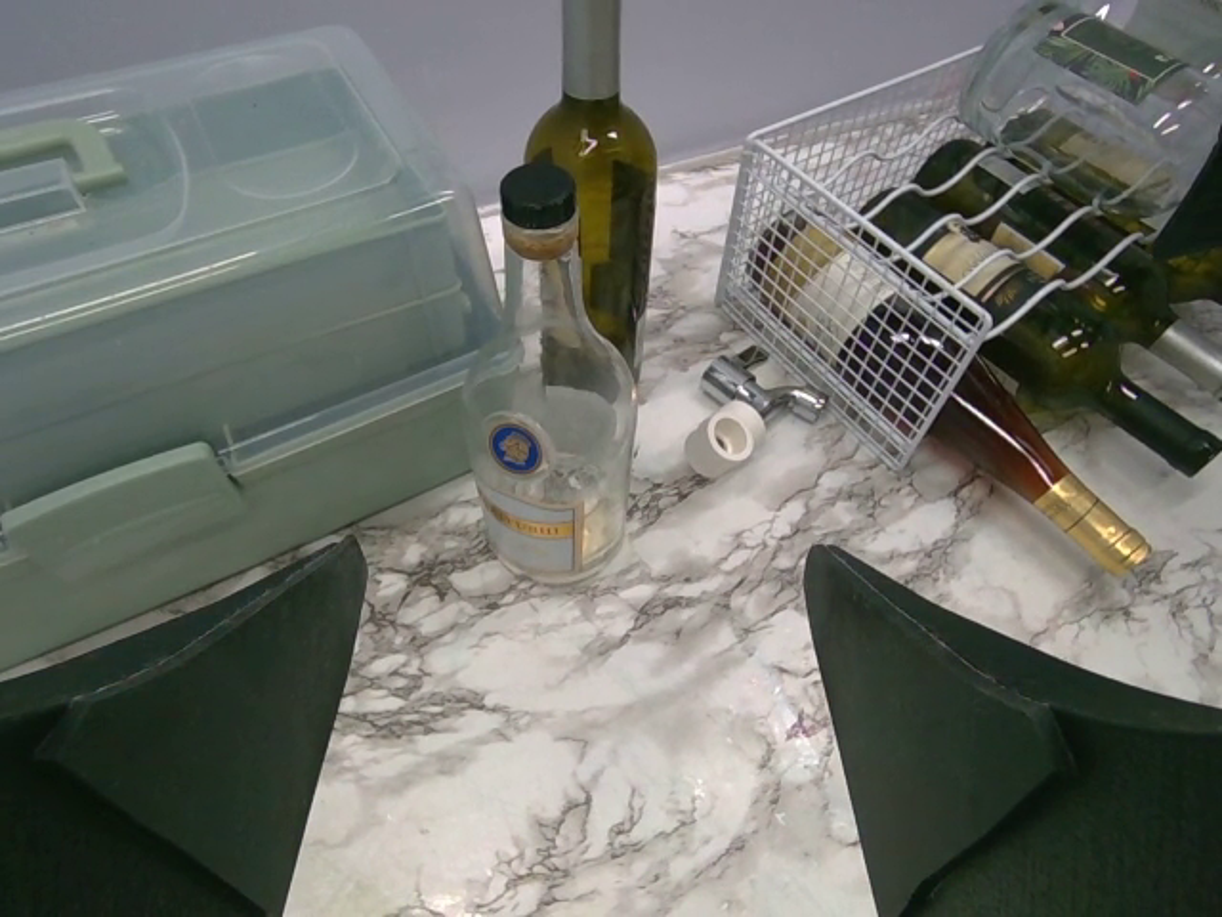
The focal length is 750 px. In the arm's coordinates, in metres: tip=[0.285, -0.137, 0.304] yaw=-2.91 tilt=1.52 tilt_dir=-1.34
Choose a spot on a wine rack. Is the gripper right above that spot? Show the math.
Wine rack: pixel (808, 201)
Where the gripper would land: (588, 847)
Error right in the image ≈ 0.135 m
Error up in the image ≈ 0.350 m
Image right, in the arm's axes = (cos(yaw), sin(yaw)) = (cos(-2.91), sin(-2.91)) = (-0.973, -0.230)
Image up, in the arm's axes = (-sin(yaw), cos(yaw)) = (0.230, -0.973)
Move = error right × image right + error up × image up = 0.135 × (-0.973, -0.230) + 0.350 × (0.230, -0.973) = (-0.051, -0.372) m
New position = tip + move = (0.285, -0.137) + (-0.051, -0.372) = (0.234, -0.509) m
Distance to move = √((-0.051)² + (-0.372)²) = 0.375 m
Lined up (within 0.02 m)? 0.375 ≥ 0.02, so no
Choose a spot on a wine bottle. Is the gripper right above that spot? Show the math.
Wine bottle: pixel (592, 134)
Where the gripper would land: (588, 847)
Error right in the image ≈ -0.003 m
Error up in the image ≈ 0.287 m
Image right, in the arm's axes = (cos(yaw), sin(yaw)) = (cos(-2.91), sin(-2.91)) = (-0.973, -0.230)
Image up, in the arm's axes = (-sin(yaw), cos(yaw)) = (0.230, -0.973)
Move = error right × image right + error up × image up = -0.003 × (-0.973, -0.230) + 0.287 × (0.230, -0.973) = (0.069, -0.279) m
New position = tip + move = (0.285, -0.137) + (0.069, -0.279) = (0.354, -0.416) m
Distance to move = √(0.069² + (-0.279)²) = 0.287 m
Lined up (within 0.02 m)? 0.287 ≥ 0.02, so no
